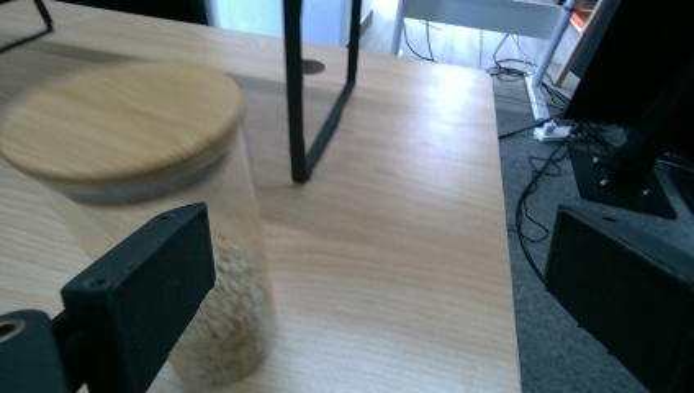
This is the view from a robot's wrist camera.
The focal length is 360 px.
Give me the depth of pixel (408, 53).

79.5 in.

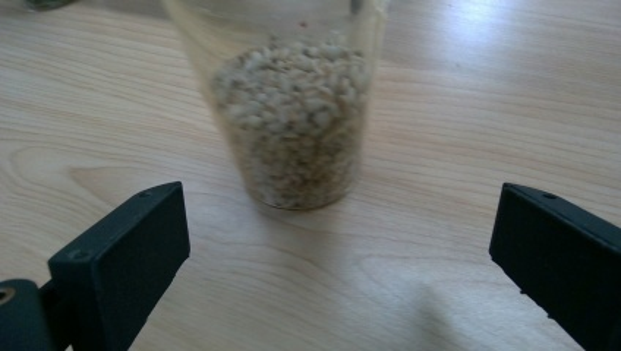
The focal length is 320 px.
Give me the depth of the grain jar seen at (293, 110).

4.0 in.

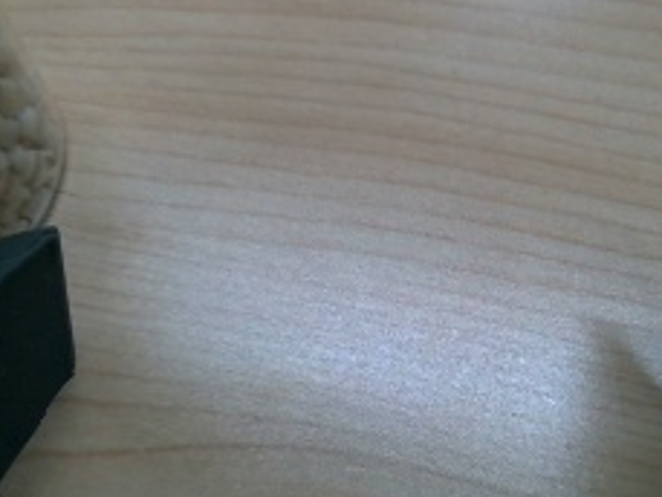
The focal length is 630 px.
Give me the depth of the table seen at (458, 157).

4.8 in.

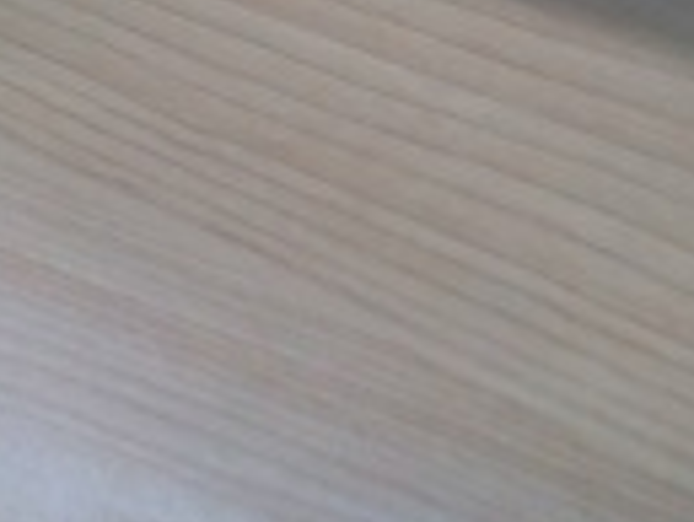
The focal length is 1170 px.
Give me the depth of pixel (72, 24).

9.2 in.

